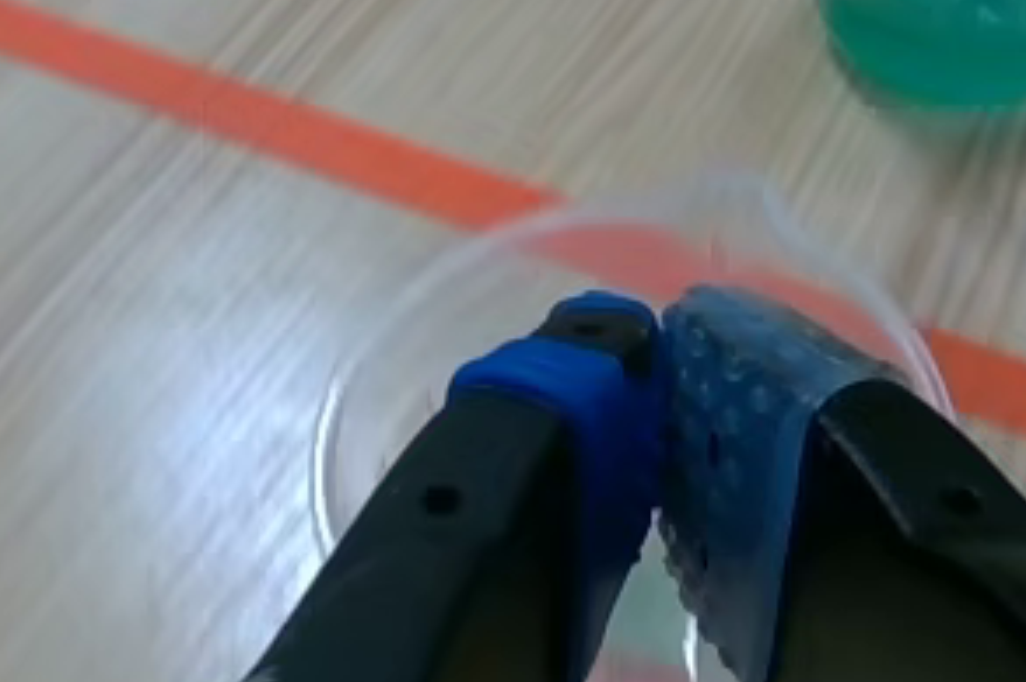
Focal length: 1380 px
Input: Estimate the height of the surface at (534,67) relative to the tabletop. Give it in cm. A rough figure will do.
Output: ~0 centimetres
